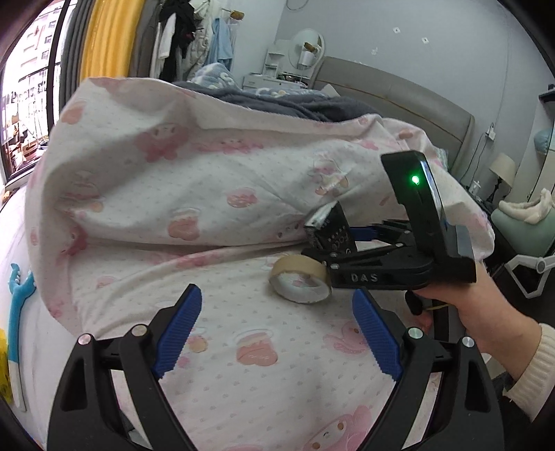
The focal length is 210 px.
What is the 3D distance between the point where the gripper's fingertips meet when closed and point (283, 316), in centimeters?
6.1

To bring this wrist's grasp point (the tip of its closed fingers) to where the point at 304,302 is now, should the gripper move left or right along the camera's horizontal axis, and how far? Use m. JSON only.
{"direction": "right", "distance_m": 0.026}

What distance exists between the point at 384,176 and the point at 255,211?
0.612 ft

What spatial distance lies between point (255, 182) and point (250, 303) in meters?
0.12

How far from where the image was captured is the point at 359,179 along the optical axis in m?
0.25

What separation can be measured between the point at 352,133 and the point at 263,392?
1.083 feet

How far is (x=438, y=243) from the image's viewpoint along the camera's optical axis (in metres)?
0.12

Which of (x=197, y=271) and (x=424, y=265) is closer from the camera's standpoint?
(x=424, y=265)

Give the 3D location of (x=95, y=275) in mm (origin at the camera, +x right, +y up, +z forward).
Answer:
(-187, -47, 158)

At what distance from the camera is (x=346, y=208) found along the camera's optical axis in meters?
0.26

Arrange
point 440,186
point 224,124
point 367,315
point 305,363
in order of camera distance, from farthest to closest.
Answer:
point 440,186 > point 224,124 > point 305,363 > point 367,315

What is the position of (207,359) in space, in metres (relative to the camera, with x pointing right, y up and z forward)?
(-0.050, -0.095, 0.130)

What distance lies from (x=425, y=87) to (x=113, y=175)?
7.173 feet

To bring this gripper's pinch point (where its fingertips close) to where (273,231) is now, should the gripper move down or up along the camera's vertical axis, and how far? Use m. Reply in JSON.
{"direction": "up", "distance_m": 0.033}

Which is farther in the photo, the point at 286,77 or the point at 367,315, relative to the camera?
the point at 286,77

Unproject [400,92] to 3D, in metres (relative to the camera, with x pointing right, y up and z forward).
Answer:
(1.049, 1.157, 1.297)

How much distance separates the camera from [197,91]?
23.3 centimetres

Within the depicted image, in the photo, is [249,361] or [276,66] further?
[276,66]

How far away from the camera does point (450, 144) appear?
3.796ft

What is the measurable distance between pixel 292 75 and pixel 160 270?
7.771 ft

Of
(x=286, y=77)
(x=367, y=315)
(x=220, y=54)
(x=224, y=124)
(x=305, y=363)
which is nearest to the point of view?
(x=367, y=315)

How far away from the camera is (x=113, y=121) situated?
14.4cm

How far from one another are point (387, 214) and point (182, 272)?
310 millimetres

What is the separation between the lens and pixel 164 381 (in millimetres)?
109

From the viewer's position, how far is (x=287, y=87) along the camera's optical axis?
1.75 m

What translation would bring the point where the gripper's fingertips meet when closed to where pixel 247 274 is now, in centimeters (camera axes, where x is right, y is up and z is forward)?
(-2.8, -0.9, 7.3)

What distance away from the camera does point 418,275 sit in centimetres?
12.2
